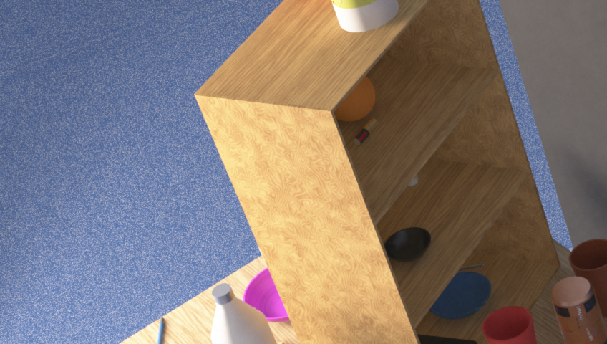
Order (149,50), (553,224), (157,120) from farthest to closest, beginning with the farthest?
(149,50) → (157,120) → (553,224)

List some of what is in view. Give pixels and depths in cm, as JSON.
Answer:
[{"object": "bowl", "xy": [462, 296], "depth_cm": 300.2}]

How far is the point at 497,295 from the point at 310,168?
56.0 cm

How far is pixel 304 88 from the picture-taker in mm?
2520

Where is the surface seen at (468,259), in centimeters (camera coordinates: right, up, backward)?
(27.7, -14.6, -308.1)

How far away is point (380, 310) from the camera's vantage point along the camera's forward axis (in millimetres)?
2685

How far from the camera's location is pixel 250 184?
8.739 feet

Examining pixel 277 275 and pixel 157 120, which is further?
pixel 157 120

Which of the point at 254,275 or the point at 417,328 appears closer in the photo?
the point at 417,328

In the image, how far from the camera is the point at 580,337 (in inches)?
108.96

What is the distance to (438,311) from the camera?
2981mm

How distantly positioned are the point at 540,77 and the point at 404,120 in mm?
678

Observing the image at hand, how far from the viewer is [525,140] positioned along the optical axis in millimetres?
4895

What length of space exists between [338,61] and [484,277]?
0.599m

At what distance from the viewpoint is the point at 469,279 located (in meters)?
3.011

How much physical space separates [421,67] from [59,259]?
2.489 m

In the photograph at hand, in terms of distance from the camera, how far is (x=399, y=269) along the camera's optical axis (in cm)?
279.1

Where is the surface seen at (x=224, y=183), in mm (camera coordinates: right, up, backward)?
(-223, -31, -5190)
